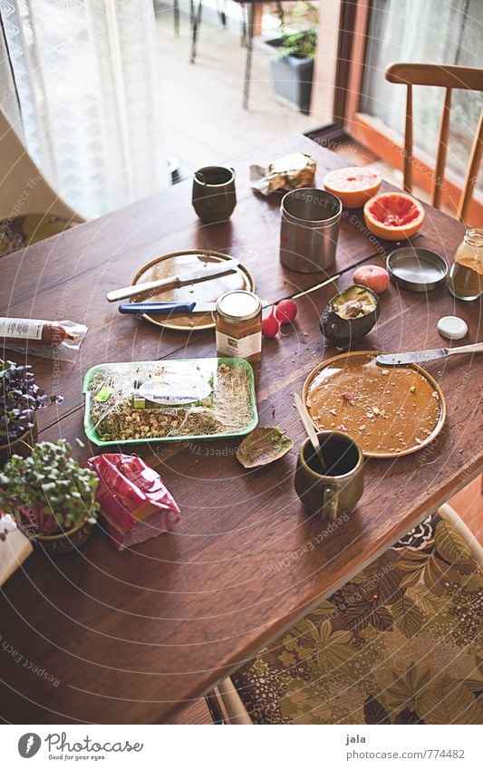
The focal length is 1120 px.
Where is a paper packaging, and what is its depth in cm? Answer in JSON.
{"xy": [132, 499], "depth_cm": 121.7}
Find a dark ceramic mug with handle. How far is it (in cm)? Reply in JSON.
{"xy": [334, 475], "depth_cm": 124.3}
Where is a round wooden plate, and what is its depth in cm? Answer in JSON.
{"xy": [378, 399], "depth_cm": 134.8}
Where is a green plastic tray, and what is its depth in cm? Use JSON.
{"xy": [175, 437], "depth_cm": 129.8}
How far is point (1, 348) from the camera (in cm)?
141.5
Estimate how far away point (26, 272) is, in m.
1.524
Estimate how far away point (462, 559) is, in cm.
142.4
